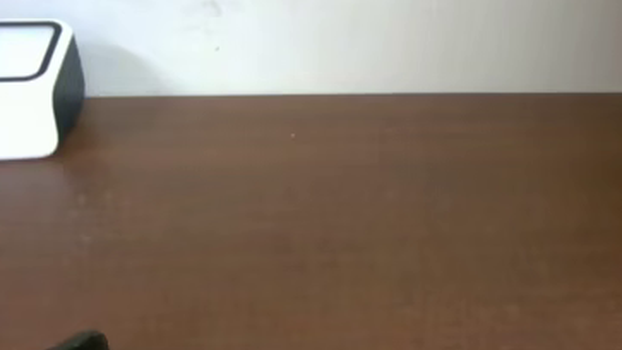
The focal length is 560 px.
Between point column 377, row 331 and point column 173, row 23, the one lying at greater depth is point column 173, row 23.
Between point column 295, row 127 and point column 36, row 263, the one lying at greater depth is point column 295, row 127.
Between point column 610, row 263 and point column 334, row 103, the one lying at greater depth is point column 334, row 103.
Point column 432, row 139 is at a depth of 531 mm.
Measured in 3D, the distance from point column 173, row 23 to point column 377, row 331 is 406 mm.
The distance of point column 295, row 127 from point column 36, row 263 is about 255 mm.
